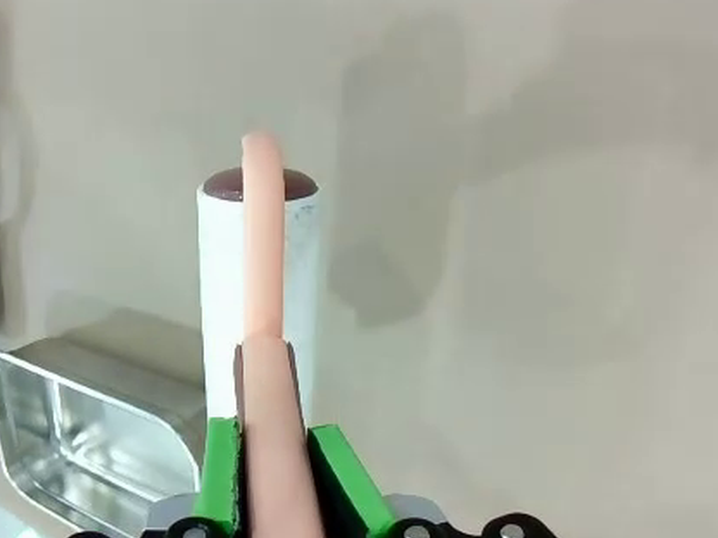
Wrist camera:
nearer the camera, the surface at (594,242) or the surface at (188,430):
the surface at (594,242)
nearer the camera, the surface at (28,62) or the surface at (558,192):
the surface at (558,192)
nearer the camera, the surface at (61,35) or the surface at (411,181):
the surface at (411,181)
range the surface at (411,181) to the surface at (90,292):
228 mm
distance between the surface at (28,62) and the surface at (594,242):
350 mm
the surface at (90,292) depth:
384 mm
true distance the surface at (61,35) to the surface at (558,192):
298 mm
